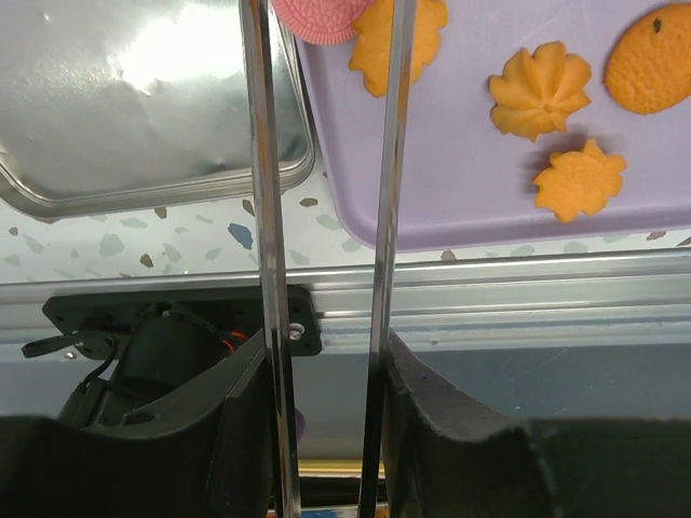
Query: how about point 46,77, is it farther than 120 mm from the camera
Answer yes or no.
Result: Yes.
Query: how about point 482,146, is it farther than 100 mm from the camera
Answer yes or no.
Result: Yes.
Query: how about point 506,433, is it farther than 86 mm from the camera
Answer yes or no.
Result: No.
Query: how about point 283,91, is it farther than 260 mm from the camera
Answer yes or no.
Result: No.
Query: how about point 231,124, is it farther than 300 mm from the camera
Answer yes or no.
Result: No.
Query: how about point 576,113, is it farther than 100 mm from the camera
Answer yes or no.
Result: Yes.
